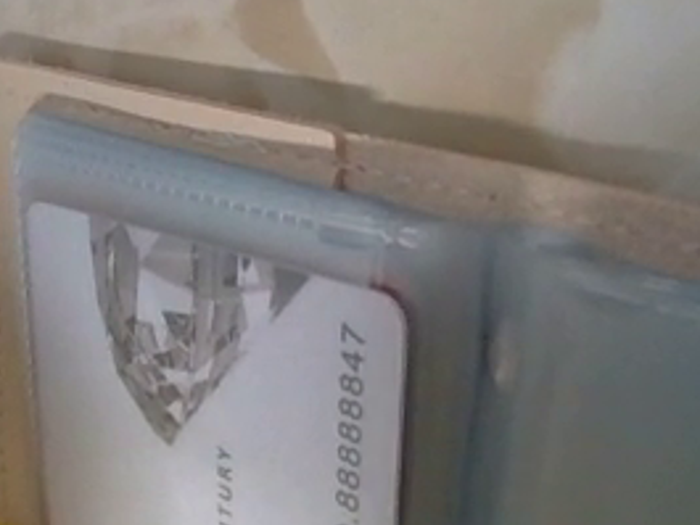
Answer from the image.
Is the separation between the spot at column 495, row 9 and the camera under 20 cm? yes
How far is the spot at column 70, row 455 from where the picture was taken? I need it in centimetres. 12.2 cm
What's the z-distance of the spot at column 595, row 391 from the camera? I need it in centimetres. 8.3 cm
